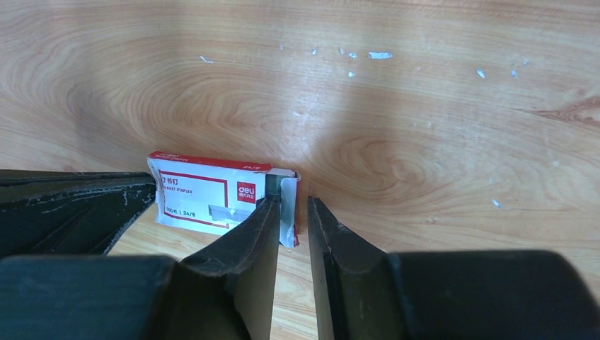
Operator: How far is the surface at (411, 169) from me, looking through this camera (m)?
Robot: about 0.132m
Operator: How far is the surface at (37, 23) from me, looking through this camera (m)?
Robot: about 0.163m
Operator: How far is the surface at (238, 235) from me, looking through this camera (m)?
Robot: about 0.095m
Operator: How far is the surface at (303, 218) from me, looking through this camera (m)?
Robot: about 0.155m
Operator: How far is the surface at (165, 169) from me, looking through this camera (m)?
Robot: about 0.161m
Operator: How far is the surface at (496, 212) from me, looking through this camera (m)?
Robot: about 0.128m
